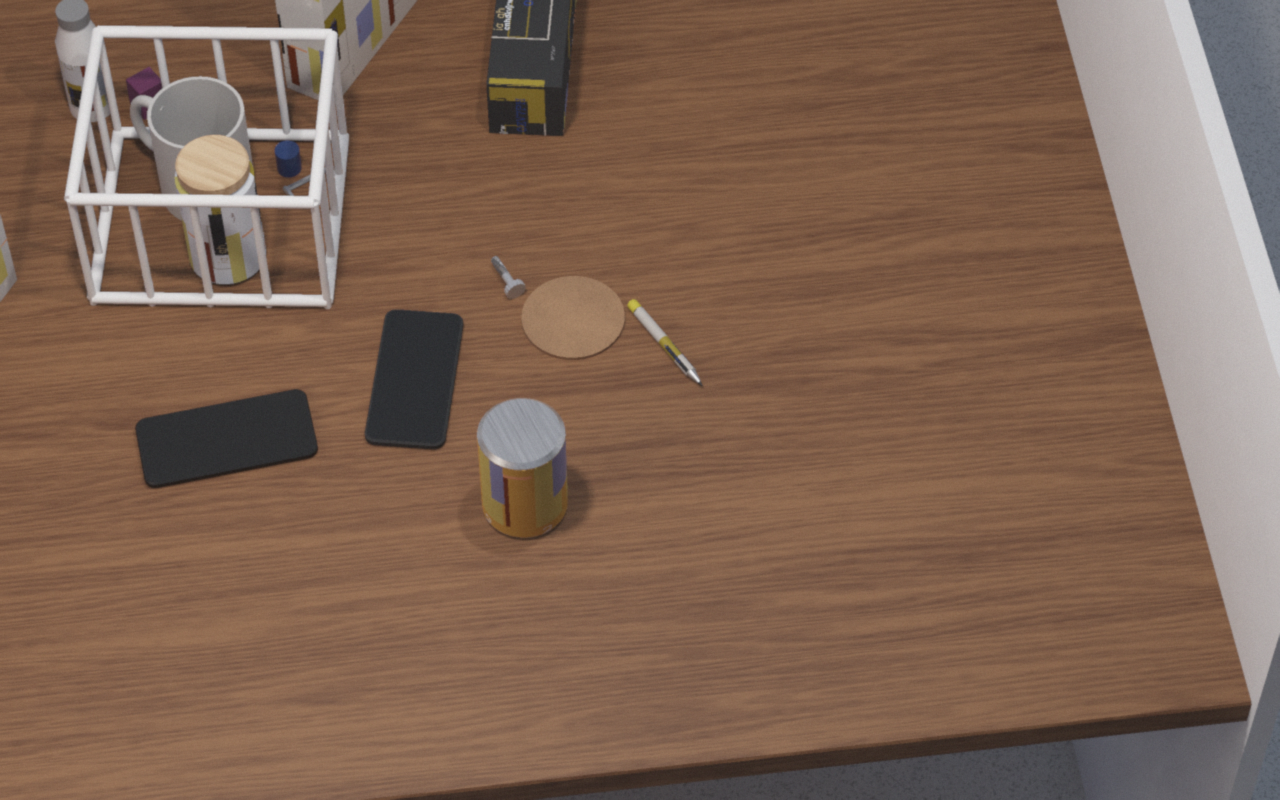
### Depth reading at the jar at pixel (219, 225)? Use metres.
2.80 m.

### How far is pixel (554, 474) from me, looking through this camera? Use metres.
2.65 m.

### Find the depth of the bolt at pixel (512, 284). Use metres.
2.85 m.

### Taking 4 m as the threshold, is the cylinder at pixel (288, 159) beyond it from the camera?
No.

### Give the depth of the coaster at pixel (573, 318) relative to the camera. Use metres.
2.84 m.

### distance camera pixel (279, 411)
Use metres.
2.78 m.

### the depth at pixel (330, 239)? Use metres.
2.85 m.

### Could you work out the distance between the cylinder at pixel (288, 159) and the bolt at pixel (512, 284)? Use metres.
0.25 m.

